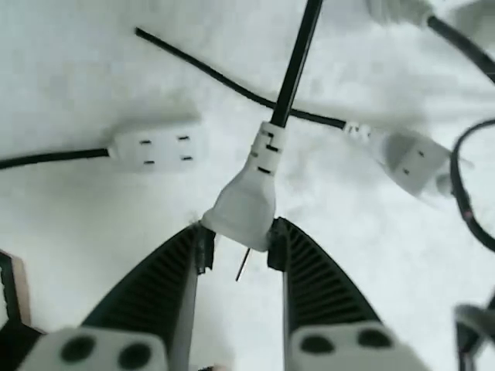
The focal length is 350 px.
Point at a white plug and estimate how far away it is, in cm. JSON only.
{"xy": [241, 216], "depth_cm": 12.3}
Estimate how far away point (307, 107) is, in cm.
20.3
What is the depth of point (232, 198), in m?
0.12
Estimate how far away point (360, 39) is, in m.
0.19
